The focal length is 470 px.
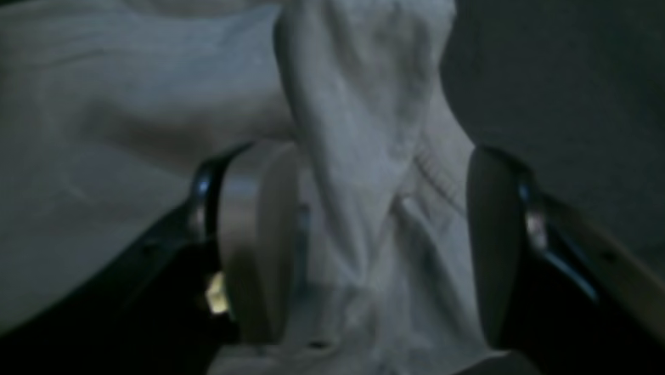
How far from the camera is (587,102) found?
223 millimetres

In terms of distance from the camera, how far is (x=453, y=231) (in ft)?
0.691

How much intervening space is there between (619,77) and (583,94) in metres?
0.023

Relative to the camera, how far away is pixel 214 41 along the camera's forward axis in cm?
20.2

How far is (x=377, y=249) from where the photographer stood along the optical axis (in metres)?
0.210

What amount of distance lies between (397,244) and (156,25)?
136 mm

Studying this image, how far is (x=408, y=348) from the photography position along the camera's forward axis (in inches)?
8.02

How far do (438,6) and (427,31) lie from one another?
0.49 inches

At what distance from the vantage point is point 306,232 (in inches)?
8.08

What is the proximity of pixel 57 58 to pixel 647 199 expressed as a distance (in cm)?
27.8

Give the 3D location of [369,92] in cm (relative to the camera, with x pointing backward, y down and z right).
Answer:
(-20.4, -4.1, 1.7)

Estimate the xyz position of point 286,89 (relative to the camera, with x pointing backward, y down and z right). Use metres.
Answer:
(-0.203, -0.041, -0.019)

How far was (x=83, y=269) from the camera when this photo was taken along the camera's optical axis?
19.7cm

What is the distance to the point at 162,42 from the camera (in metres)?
0.200

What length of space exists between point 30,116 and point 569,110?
0.773 ft

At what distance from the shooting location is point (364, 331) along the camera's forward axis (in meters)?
0.206

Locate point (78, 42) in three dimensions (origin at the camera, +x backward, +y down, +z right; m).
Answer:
(-0.197, -0.057, -0.099)

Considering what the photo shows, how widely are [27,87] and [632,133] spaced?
0.895 ft
